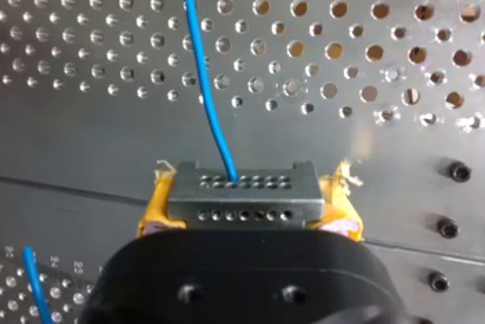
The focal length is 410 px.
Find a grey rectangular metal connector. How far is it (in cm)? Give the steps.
Position in the image: (274, 200)
Edge pixels: (170, 195), (321, 195)
Span in pixels = 321 - 170 = 151 px
Real span ≈ 4.2 cm
Depth = focal length × real span / span in pixels = 410 × 4.2 / 151 = 11.4 cm
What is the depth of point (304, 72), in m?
0.22
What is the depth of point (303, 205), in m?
0.11
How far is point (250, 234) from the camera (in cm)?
8.8
